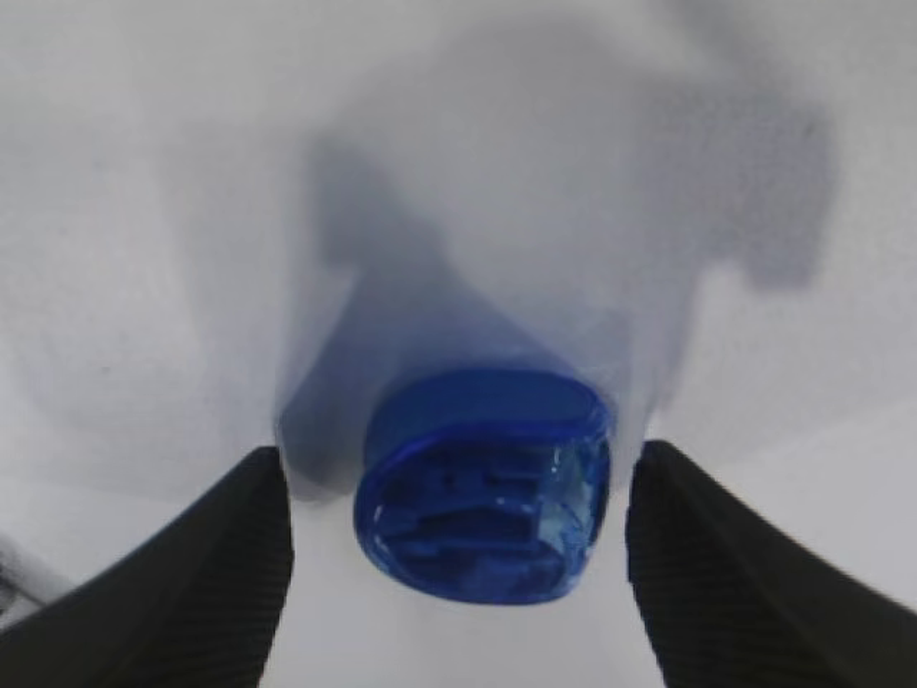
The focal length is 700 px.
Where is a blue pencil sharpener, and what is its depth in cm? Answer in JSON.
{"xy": [482, 495], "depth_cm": 10.7}
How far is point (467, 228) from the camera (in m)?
0.10
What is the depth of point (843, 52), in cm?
9.6
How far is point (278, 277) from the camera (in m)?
0.11
